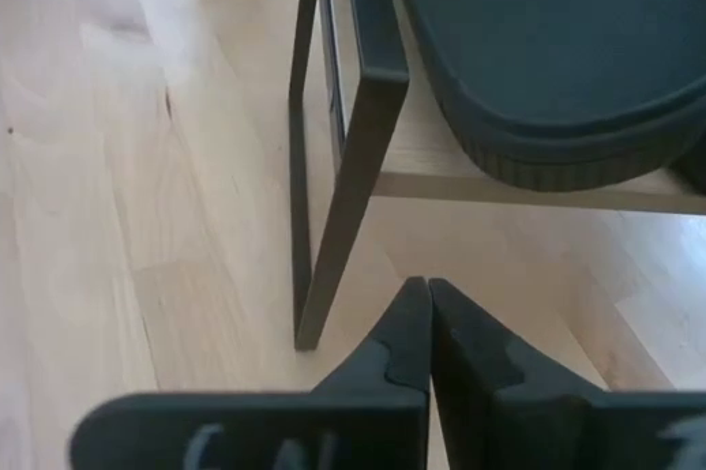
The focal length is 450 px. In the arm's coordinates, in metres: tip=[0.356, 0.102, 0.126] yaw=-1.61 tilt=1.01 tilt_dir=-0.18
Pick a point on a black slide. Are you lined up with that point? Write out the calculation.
Black slide: pixel (581, 67)
Spot straight below the gripper: (353, 430)
Gap right in the picture ≈ 0.042 m
Gap up in the picture ≈ 0.073 m
Picture right, in the arm's axes = (cos(yaw), sin(yaw)) = (cos(-1.61), sin(-1.61)) = (-0.039, -0.999)
Picture up, in the arm's axes = (-sin(yaw), cos(yaw)) = (0.999, -0.039)
Move = gap right × picture right + gap up × picture up = 0.042 × (-0.039, -0.999) + 0.073 × (0.999, -0.039) = (0.071, -0.045) m
Goal = tip + move = (0.356, 0.102) + (0.071, -0.045) = (0.427, 0.057) m
Length of the move = √(0.071² + (-0.045)²) = 0.084 m
Lined up (within 0.02 m)? 0.084 ≥ 0.02, so no
